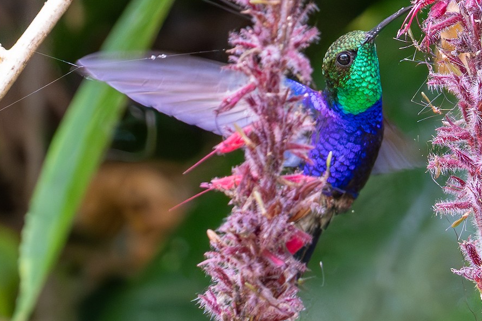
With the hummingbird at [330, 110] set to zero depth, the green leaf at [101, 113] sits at 93 mm.
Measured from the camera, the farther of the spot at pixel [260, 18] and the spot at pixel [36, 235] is the spot at pixel [36, 235].
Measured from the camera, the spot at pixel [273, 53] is 226 mm away.
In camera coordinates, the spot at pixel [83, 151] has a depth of 418 mm.
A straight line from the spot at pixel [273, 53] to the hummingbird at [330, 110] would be 100 mm long.
